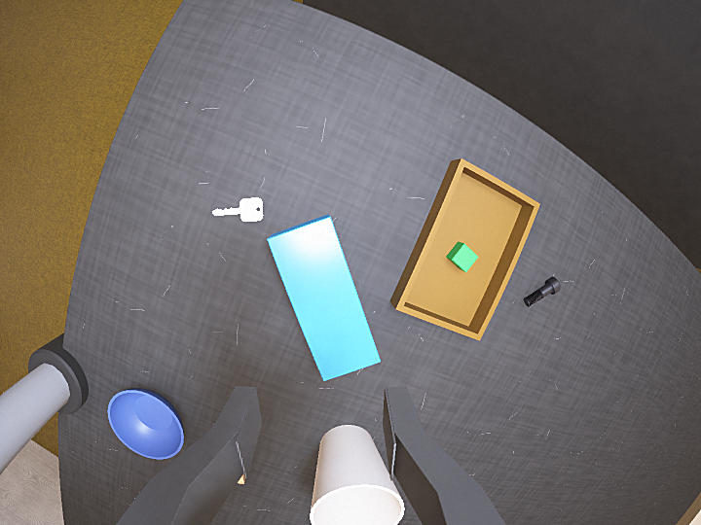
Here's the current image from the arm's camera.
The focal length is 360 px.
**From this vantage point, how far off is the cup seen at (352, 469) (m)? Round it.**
0.29 meters.

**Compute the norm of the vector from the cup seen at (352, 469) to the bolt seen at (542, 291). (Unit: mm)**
271 millimeters.

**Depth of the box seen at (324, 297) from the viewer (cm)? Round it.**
31 centimeters.

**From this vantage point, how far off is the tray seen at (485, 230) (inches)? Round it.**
14 inches.

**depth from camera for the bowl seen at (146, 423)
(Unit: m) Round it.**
0.35 meters.

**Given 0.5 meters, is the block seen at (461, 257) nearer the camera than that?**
Yep.

